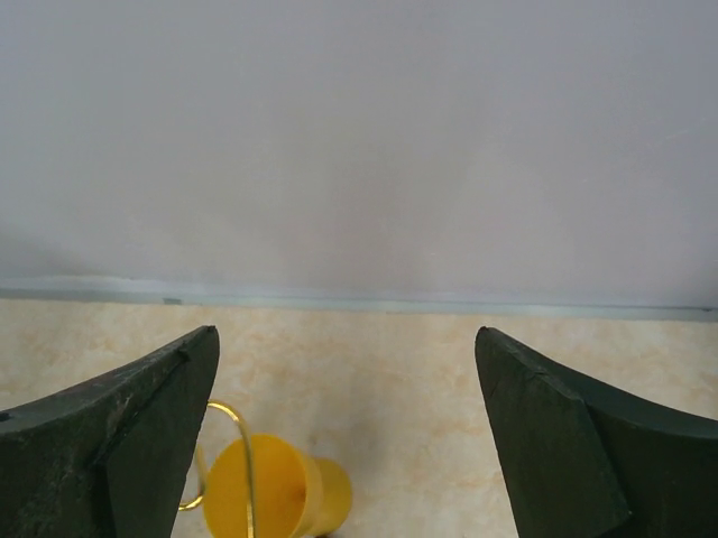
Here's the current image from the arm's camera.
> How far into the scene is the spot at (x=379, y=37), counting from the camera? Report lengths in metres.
0.261 metres
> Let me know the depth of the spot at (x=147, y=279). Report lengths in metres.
0.635 metres
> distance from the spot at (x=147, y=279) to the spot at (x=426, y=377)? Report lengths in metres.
0.422 metres
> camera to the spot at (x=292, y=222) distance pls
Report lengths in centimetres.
45.7 centimetres
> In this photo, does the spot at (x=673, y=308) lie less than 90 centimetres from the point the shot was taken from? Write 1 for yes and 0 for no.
1
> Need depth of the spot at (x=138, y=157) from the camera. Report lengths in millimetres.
396 millimetres
